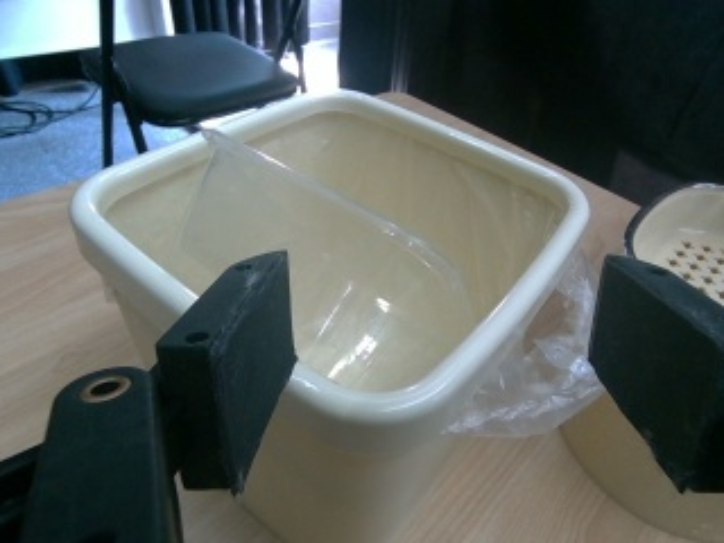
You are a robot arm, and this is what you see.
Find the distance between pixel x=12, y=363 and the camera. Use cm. ~29.9 cm.
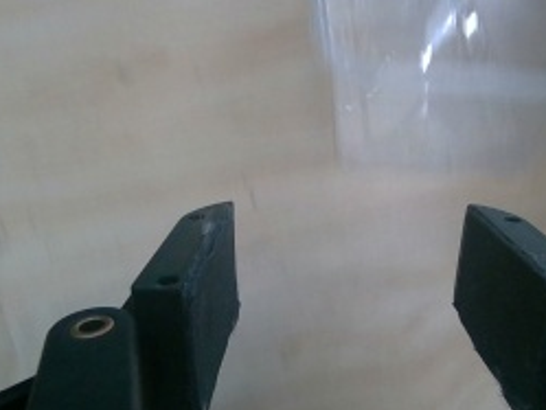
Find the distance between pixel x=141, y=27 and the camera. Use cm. ~23.9 cm.
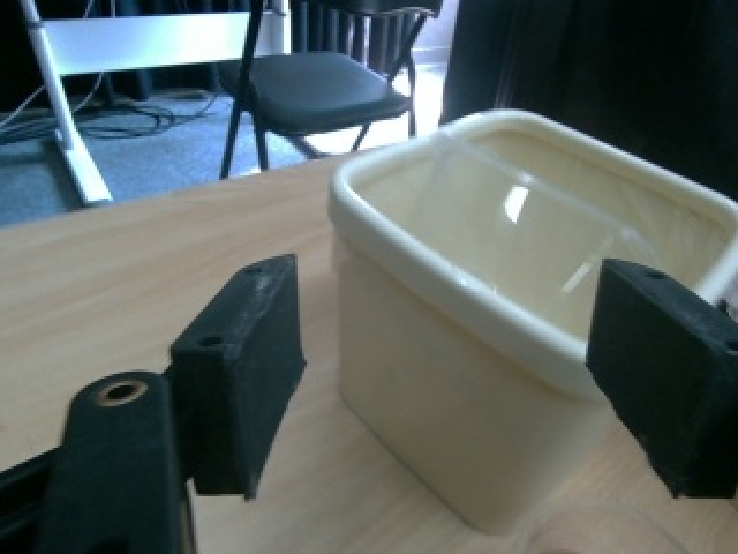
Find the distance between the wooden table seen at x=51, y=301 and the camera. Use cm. ~35.5 cm.
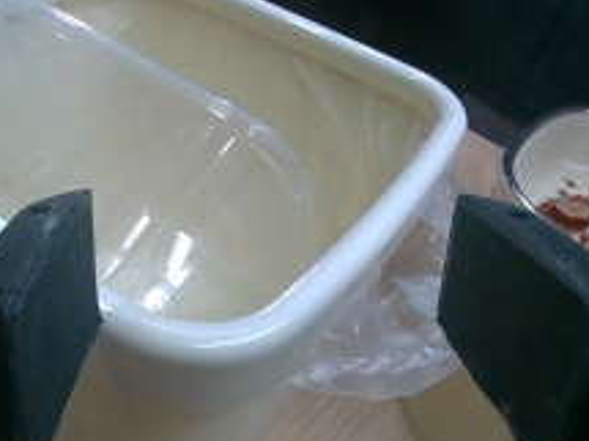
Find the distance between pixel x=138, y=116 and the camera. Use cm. ~14.9 cm.
